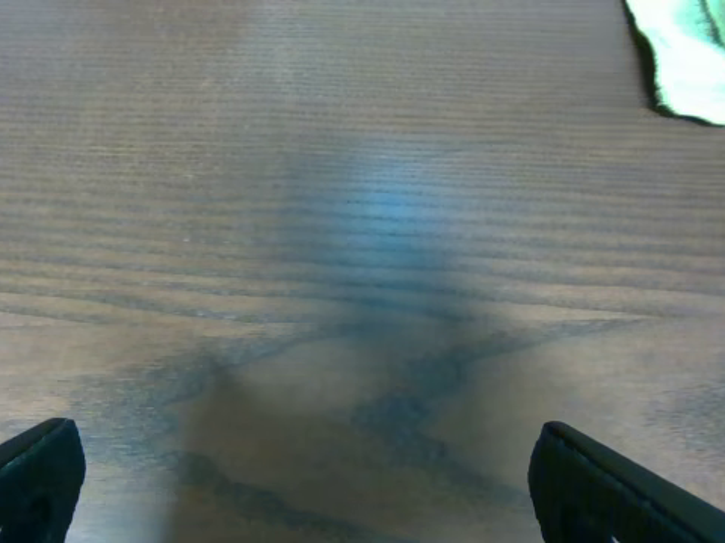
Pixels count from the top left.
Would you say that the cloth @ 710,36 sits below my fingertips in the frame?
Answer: No.
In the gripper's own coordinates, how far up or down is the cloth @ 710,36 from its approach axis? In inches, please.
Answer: You'd move 2.8 inches up.
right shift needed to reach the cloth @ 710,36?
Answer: yes
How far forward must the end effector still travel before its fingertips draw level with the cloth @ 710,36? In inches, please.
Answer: Looks like 8.1 inches.
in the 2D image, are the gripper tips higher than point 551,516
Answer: Yes.
